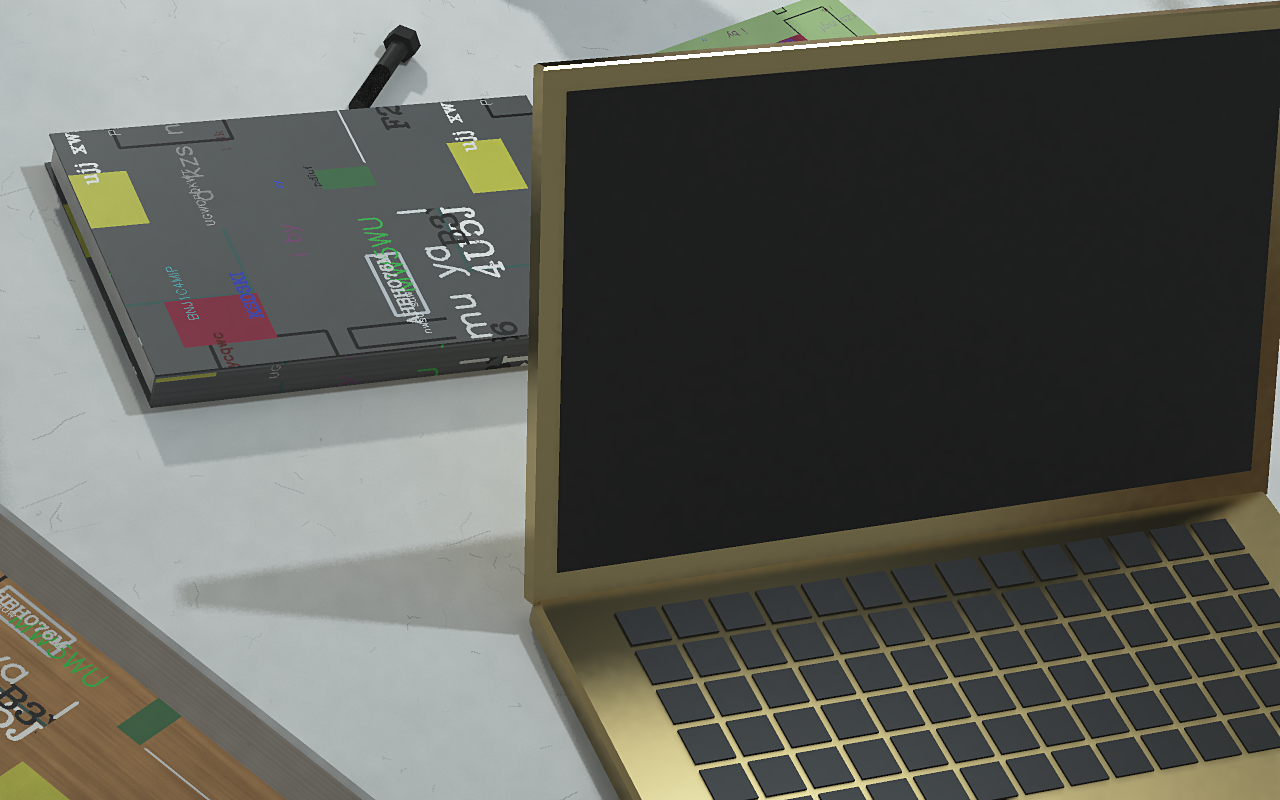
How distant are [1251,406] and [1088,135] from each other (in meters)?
0.142

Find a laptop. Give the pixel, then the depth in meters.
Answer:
(913, 411), 1.424 meters

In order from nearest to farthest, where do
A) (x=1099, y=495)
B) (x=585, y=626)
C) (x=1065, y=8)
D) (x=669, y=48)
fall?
(x=585, y=626)
(x=1099, y=495)
(x=669, y=48)
(x=1065, y=8)

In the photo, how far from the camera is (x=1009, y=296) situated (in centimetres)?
142.9

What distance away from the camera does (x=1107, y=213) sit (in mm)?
1438

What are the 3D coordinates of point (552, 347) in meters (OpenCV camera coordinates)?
(-0.031, -0.018, 1.348)

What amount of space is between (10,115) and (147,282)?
0.399ft

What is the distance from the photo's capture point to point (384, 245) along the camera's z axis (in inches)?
58.77

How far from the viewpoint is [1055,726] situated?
1386 mm

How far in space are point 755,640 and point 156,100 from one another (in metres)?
0.356

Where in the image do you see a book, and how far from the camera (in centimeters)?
(308,245), 148.3 centimeters

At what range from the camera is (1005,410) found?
144.3 centimetres

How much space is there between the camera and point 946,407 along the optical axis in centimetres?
143.0

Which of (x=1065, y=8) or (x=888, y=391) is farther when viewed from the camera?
(x=1065, y=8)

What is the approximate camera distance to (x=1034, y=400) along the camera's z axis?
1.447 m

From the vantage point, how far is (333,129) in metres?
1.538

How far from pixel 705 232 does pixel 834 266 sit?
5.6 centimetres

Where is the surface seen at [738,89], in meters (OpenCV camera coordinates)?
(0.034, -0.109, 1.351)
